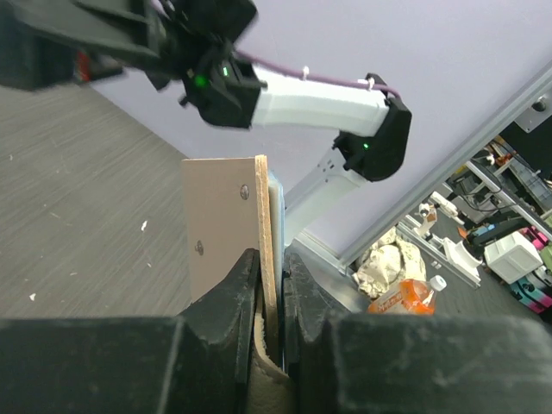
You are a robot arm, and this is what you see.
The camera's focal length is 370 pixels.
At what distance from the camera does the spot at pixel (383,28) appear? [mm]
Its depth is about 738 millimetres.

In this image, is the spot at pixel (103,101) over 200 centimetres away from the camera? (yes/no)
no

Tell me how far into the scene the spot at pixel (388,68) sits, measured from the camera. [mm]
I'd say 769 millimetres.

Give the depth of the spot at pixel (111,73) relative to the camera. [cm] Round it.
That's 29 centimetres.

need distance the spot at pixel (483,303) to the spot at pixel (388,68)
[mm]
Roughly 3605 millimetres.

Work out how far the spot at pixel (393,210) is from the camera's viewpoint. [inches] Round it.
It's about 36 inches away.

